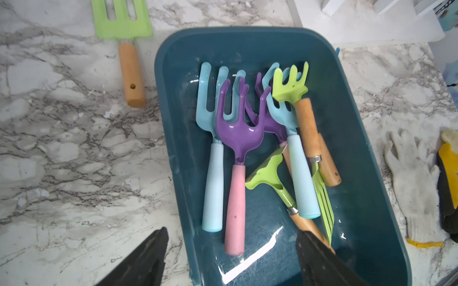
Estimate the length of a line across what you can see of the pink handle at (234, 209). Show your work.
Real size ≈ 2.2 cm
Edges: (227, 209), (245, 210)
Size in the image = √((245 - 227)² + (210 - 209)²) = 18 px
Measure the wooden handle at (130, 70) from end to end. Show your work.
Real size ≈ 8.2 cm
Edges: (126, 41), (137, 107)
Size in the image = √((137 - 126)² + (107 - 41)²) = 67 px
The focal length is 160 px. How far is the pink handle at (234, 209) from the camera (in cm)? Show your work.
Depth = focal length · real size / size in the image = 160 · 2.2 / 18 = 19.6 cm
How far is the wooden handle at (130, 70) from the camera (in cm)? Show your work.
Depth = focal length · real size / size in the image = 160 · 8.2 / 67 = 19.6 cm
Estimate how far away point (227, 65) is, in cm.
23.4
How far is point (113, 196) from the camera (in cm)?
19.1
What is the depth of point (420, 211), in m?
0.318
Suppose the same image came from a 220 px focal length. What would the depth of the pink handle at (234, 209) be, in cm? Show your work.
Depth = focal length · real size / size in the image = 220 · 2.2 / 18 = 26.9 cm
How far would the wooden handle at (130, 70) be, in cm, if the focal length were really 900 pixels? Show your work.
Depth = focal length · real size / size in the image = 900 · 8.2 / 67 = 110.1 cm
